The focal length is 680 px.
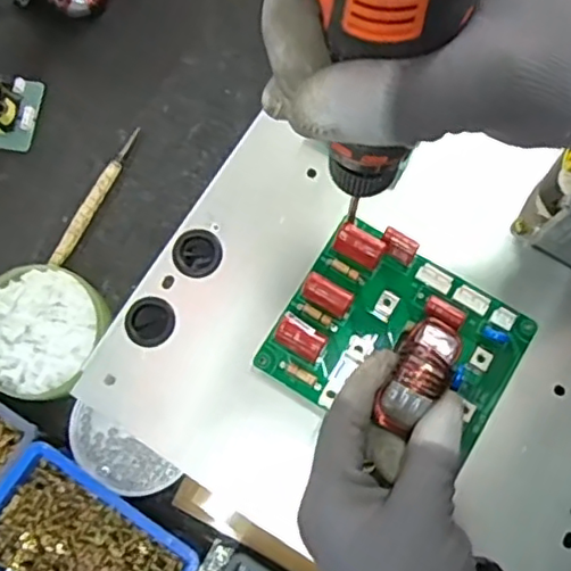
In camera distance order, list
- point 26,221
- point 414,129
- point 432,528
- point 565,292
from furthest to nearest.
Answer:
point 26,221 → point 565,292 → point 432,528 → point 414,129

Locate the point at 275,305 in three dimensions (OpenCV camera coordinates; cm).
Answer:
(-0.6, 1.2, 41.6)

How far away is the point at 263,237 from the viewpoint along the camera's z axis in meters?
0.421

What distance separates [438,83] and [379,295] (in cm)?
21.1

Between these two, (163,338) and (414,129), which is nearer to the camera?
(414,129)

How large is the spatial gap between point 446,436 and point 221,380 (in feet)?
0.468

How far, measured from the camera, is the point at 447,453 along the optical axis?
314 millimetres

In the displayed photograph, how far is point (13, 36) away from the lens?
23.85 inches

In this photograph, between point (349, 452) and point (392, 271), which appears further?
point (392, 271)

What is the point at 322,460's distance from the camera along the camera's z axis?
32.4 cm

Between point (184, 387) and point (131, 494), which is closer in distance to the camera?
point (184, 387)

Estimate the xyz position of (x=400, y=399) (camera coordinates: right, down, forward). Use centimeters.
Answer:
(5.5, 5.5, 32.6)

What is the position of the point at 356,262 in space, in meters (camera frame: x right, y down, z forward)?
(0.040, -0.013, 0.386)

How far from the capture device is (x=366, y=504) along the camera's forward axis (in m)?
0.312

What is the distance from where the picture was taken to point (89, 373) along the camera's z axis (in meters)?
0.400

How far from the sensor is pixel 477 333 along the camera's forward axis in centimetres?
37.8

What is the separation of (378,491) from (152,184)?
1.152 feet

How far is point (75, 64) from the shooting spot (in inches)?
23.67

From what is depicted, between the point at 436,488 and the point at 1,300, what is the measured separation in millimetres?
366

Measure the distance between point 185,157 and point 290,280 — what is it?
21.3 cm

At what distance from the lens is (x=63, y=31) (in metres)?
0.610

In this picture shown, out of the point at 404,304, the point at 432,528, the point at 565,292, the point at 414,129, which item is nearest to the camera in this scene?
the point at 414,129

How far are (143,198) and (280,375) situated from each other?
0.853 ft
